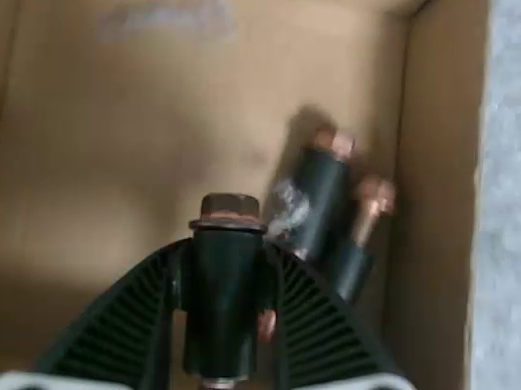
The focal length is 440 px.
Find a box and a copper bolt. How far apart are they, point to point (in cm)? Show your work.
Box: pixel (79, 139), depth ≈ 15.9 cm
Copper bolt: pixel (374, 192), depth ≈ 15.4 cm
Gap across the image ≈ 10.6 cm
Depth gap = 15.9 - 15.4 = 0.5 cm
Straight-line distance = √(gap across the image² + depth gap²) = √(10.6² + 0.5²) = 10.6 cm
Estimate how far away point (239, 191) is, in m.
0.163
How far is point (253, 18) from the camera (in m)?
0.170
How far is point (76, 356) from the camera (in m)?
0.082
